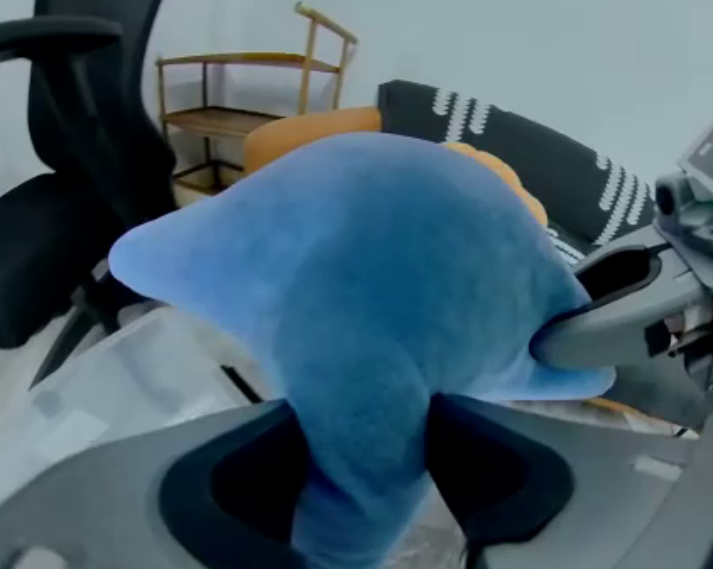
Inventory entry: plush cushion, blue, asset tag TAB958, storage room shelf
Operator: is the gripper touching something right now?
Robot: Yes, its jaws are closed around a soft blue item.
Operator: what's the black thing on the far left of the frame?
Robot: an office chair
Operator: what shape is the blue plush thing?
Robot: It's like a puffy star with rounded points.
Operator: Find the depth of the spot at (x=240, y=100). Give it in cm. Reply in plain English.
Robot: Close to 92.9 centimeters.
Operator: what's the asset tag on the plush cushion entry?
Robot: TAB958
